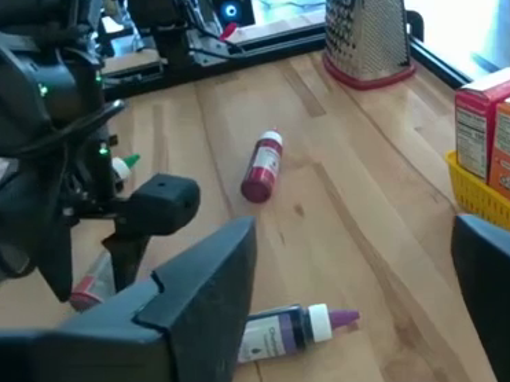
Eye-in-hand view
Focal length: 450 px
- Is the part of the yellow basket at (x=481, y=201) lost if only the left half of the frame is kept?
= yes
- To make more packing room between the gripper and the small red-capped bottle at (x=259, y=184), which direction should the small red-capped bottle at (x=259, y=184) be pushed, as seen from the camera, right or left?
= left
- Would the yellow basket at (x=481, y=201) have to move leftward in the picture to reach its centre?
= yes
